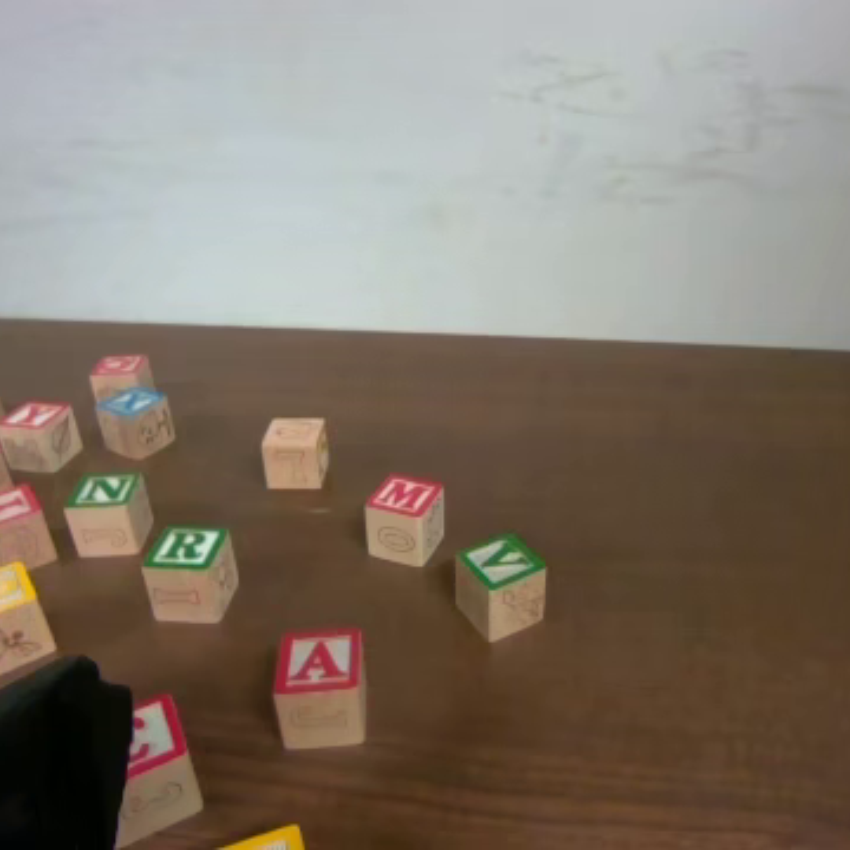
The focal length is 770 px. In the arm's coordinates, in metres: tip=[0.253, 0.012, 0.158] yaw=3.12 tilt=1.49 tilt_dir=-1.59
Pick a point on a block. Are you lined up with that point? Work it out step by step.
Block: pixel (317, 676)
Spot straight below the gripper: below the picture
Offset right in the picture ≈ -0.062 m
Offset up in the picture ≈ 0.132 m
Picture right, in the arm's axes = (cos(yaw), sin(yaw)) = (cos(3.12), sin(3.12)) = (-1.000, 0.022)
Picture up, in the arm's axes = (-sin(yaw), cos(yaw)) = (-0.022, -1.000)
Move = offset right × picture right + offset up × picture up = -0.062 × (-1.000, 0.022) + 0.132 × (-0.022, -1.000) = (0.059, -0.133) m
Target = tip + move = (0.253, 0.012) + (0.059, -0.133) = (0.312, -0.121) m
Distance to move = √(0.059² + (-0.133)²) = 0.145 m
Lined up (within 0.02 m)? 0.145 ≥ 0.02, so no
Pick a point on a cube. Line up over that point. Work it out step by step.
Cube: pixel (407, 506)
Spot straight below the gripper: below the picture
Offset right in the picture ≈ -0.039 m
Offset up in the picture ≈ 0.237 m
Picture right, in the arm's axes = (cos(yaw), sin(yaw)) = (cos(3.12), sin(3.12)) = (-1.000, 0.022)
Picture up, in the arm's axes = (-sin(yaw), cos(yaw)) = (-0.022, -1.000)
Move = offset right × picture right + offset up × picture up = -0.039 × (-1.000, 0.022) + 0.237 × (-0.022, -1.000) = (0.034, -0.238) m
Target = tip + move = (0.253, 0.012) + (0.034, -0.238) = (0.287, -0.226) m
Distance to move = √(0.034² + (-0.238)²) = 0.240 m
Already lined up (within 0.02 m)? 0.240 ≥ 0.02, so no
